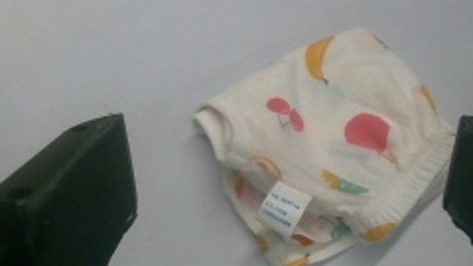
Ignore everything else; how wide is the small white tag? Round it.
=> 2 cm
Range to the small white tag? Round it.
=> 22 cm
